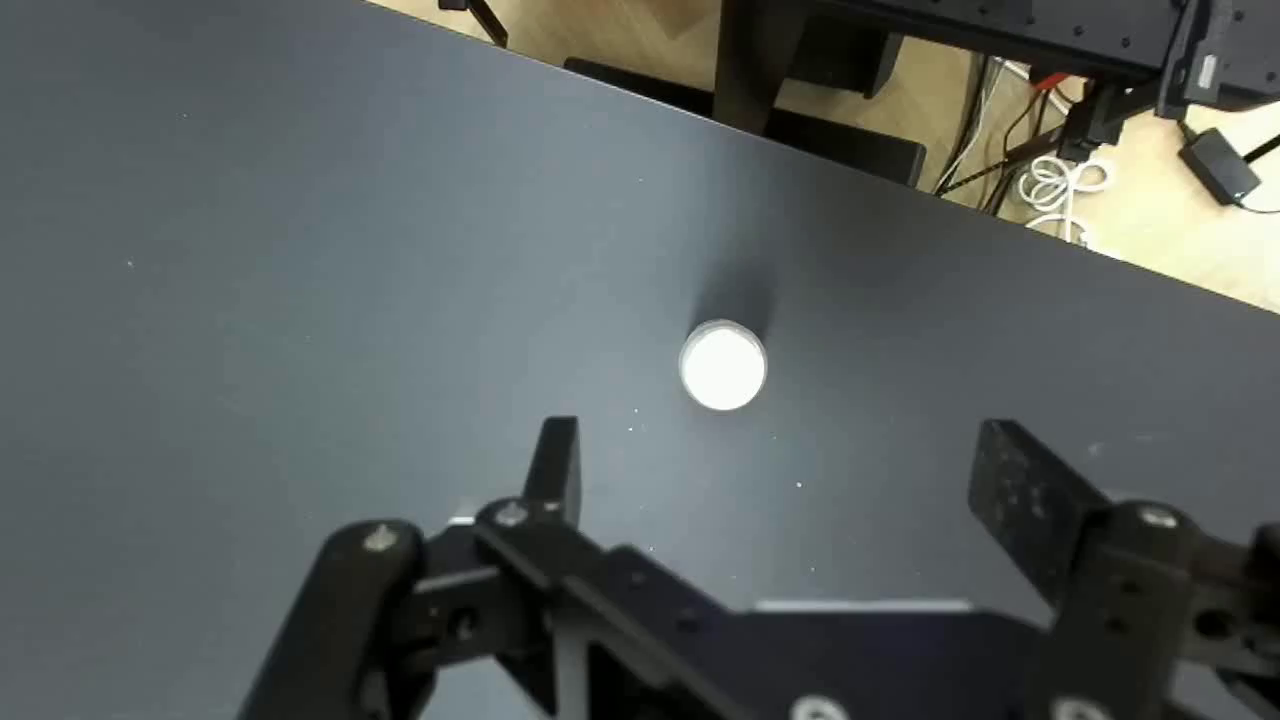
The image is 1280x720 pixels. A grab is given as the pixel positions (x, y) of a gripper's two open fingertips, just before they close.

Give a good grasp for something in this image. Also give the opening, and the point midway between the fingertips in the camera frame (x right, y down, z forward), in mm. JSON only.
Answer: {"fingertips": [[669, 380], [774, 343]], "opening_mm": 64, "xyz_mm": [44, -1, 421]}

